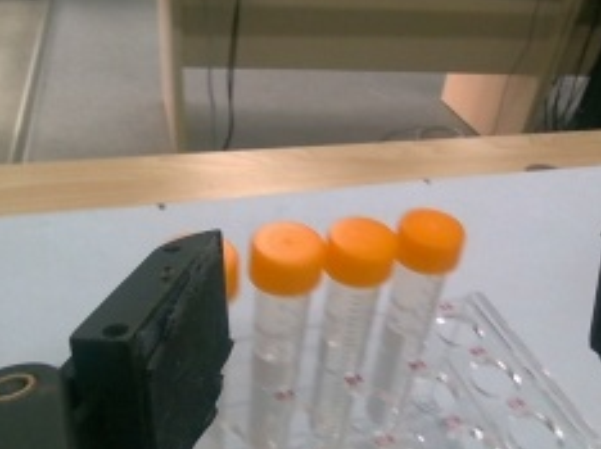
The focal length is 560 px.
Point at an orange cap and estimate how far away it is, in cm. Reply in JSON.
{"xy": [288, 245], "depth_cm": 15.2}
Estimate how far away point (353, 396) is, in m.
0.18
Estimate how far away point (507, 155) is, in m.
0.54
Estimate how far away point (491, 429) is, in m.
0.18
